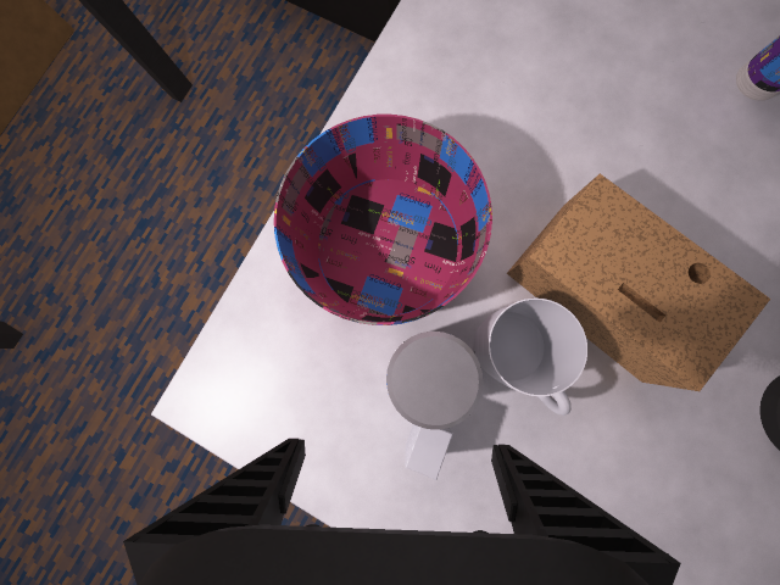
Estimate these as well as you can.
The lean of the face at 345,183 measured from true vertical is 14 deg.
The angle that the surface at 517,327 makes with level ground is 0 deg.
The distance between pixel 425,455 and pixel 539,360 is 16 cm.
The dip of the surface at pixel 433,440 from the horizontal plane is 0 deg.
